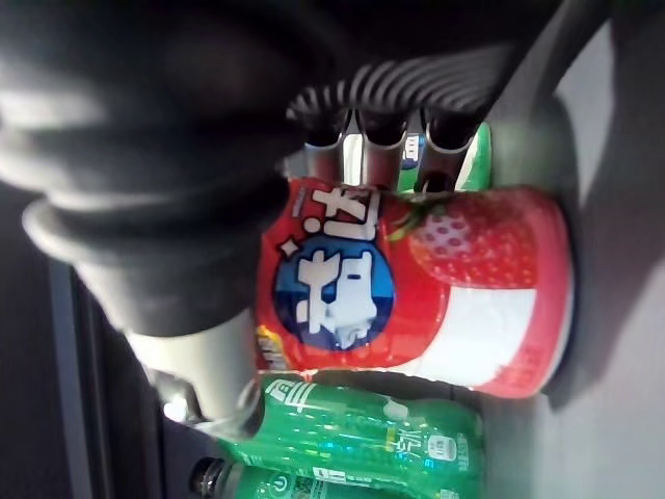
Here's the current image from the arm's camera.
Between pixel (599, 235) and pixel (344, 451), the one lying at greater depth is pixel (344, 451).
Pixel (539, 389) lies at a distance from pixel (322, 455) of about 6.1in.
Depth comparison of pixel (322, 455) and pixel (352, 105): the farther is pixel (322, 455).
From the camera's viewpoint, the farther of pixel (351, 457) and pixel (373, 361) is pixel (351, 457).
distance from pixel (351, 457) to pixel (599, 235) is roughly 7.4in
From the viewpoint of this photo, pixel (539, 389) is 3.7in away.
